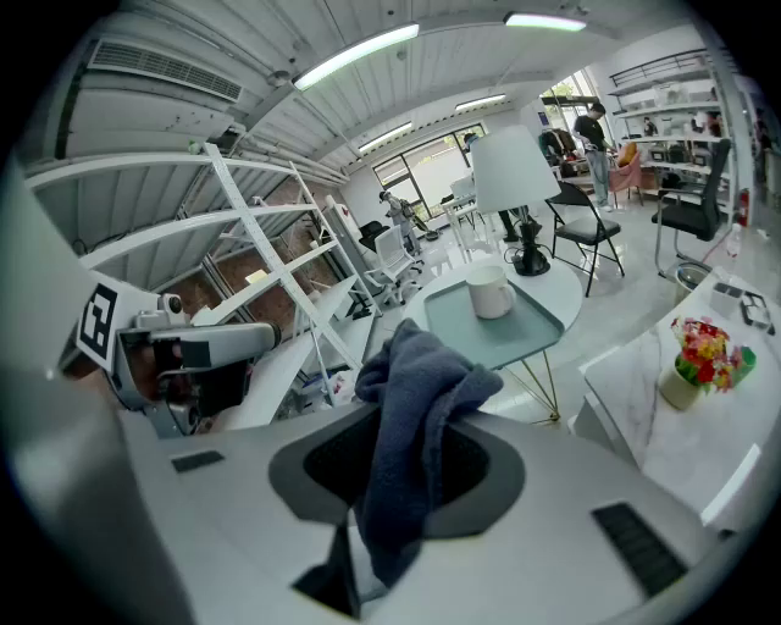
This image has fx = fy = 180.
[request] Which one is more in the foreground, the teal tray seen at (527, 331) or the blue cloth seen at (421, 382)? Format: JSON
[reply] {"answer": "blue cloth"}
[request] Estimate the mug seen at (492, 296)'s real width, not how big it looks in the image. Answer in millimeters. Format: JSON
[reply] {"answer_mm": 83}
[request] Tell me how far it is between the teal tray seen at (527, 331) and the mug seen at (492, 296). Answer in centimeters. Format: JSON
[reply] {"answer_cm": 9.5}
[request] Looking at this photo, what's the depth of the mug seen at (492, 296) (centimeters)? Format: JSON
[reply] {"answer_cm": 33.6}
